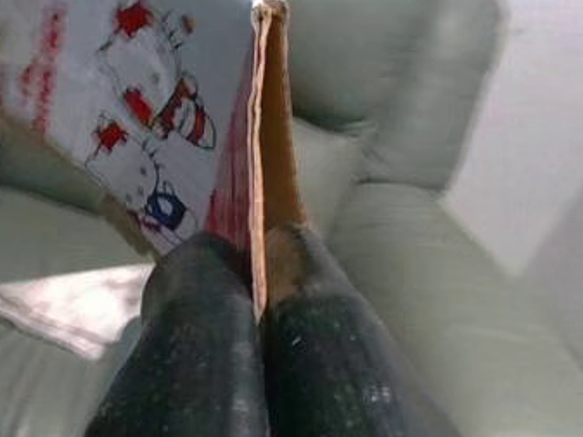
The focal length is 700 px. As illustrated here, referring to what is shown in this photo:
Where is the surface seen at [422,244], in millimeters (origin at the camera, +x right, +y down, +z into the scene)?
(175, 35, 989)

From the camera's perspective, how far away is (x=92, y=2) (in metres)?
0.151

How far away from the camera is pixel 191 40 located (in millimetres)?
126

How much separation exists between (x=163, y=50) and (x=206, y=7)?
0.067ft

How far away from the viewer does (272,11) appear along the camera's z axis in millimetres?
92

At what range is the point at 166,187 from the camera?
146mm

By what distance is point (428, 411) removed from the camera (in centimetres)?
6.4

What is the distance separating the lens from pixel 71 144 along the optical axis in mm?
172

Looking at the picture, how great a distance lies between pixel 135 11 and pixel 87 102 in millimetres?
34

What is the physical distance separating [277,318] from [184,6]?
74 millimetres

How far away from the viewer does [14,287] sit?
0.784m

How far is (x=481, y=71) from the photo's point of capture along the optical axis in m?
1.150

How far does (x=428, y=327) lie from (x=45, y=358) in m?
0.449

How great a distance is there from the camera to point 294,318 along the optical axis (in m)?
0.070

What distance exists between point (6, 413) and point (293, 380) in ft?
2.081

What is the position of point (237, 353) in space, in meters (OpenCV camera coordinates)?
(-0.005, 0.012, 0.065)

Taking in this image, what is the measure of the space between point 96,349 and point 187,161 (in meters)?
0.688

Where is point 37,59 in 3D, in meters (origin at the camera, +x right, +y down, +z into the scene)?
(-0.066, -0.041, 0.174)
